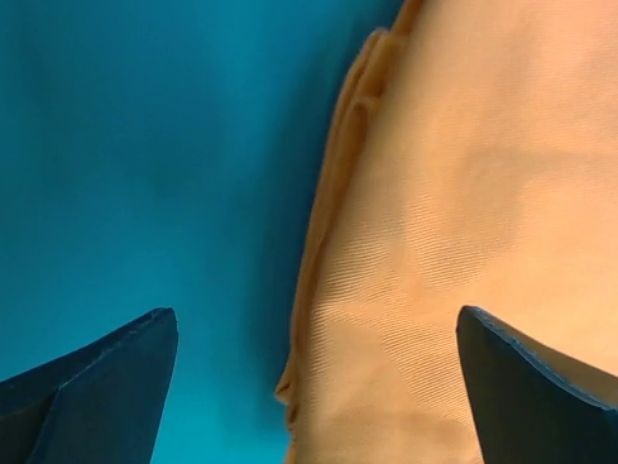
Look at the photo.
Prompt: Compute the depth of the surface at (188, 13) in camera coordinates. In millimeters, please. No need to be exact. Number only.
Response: 187

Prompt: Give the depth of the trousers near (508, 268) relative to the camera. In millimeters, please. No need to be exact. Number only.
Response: 211

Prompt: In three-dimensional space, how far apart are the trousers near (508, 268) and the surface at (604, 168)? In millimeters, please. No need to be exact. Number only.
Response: 66

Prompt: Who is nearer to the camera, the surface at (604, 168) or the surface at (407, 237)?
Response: surface at (407, 237)

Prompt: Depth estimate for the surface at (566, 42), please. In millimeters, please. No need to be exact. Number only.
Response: 208

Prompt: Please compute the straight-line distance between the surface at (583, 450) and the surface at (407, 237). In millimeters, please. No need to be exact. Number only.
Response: 117

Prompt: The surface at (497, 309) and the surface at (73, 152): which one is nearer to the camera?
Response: surface at (73, 152)

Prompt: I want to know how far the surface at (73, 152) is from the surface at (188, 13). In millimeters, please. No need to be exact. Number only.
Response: 67

